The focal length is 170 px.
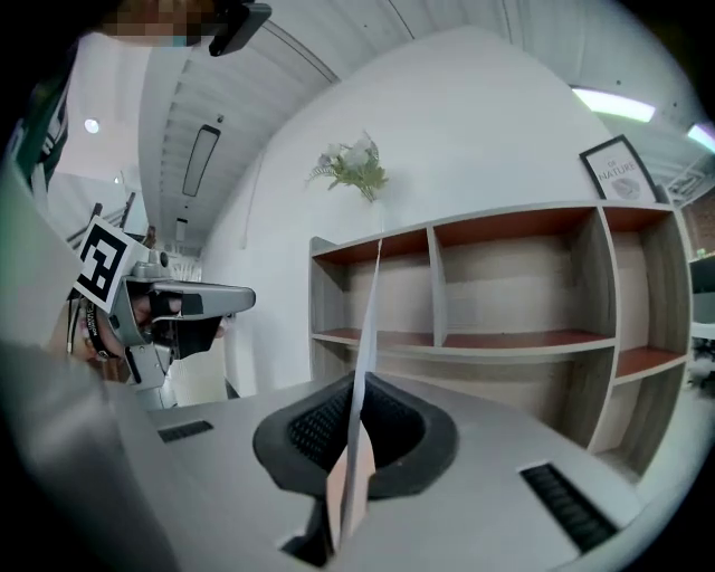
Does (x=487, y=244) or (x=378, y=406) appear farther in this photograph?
(x=487, y=244)

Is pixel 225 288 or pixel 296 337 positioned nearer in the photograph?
pixel 225 288

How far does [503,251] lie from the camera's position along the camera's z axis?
287 mm

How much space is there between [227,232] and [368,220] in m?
1.683

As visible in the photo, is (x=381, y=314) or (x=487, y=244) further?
(x=381, y=314)

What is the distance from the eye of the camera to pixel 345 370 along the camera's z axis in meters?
0.491

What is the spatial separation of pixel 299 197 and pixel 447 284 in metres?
0.714

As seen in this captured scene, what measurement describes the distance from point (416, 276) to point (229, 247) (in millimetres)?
1634

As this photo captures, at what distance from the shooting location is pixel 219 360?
2.131 ft

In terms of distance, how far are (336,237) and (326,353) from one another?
366mm

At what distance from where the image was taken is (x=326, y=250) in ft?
1.291

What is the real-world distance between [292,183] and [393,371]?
941mm

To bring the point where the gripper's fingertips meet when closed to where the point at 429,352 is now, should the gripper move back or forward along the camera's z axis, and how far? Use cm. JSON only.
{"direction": "forward", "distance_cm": 13.7}

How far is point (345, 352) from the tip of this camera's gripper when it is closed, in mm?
421

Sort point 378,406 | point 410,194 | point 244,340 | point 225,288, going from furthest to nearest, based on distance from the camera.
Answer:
point 244,340 > point 410,194 > point 225,288 > point 378,406

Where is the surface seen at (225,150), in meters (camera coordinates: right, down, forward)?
(-1.253, -1.255, 1.061)

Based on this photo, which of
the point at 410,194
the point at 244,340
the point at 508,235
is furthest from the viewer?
the point at 244,340

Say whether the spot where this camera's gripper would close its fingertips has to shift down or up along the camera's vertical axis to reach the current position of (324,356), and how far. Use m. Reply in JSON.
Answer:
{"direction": "down", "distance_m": 0.145}

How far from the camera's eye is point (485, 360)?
0.294 metres

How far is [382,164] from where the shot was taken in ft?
1.524

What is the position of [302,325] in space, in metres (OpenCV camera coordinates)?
(-0.222, 0.159, 0.622)

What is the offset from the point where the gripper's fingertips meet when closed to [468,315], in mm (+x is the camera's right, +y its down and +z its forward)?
(241, 14, 216)

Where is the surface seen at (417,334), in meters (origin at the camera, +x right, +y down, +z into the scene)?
(0.129, 0.112, 0.356)

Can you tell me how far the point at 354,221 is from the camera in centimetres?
51.3

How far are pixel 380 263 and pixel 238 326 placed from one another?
112.1 cm

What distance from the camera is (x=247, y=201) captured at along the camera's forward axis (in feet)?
3.766

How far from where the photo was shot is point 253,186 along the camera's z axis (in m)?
1.132
